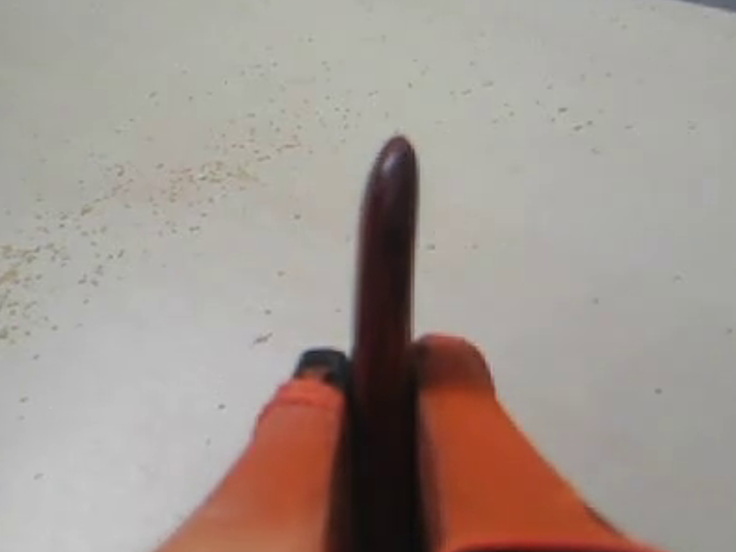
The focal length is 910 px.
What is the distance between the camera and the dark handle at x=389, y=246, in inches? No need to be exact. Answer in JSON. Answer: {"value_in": 4}
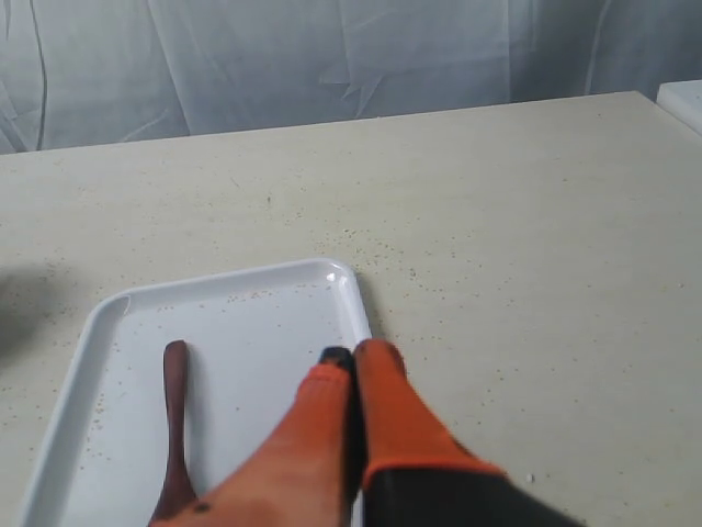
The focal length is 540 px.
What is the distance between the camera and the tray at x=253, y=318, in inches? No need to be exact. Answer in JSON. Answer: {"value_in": 15}
